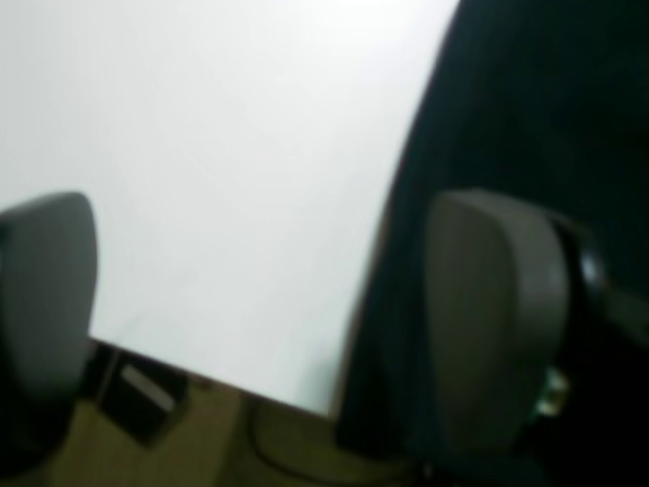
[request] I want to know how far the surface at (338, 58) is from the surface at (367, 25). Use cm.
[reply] 1.3 cm
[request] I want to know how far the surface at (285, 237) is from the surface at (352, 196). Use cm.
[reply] 2.4 cm
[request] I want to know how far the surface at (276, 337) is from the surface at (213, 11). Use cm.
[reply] 10.4 cm
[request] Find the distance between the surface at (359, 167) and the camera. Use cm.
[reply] 19.1 cm
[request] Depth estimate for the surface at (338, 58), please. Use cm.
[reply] 19.2 cm
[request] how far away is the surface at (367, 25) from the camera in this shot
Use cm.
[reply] 19.3 cm
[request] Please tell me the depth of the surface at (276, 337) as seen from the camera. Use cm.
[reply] 18.9 cm
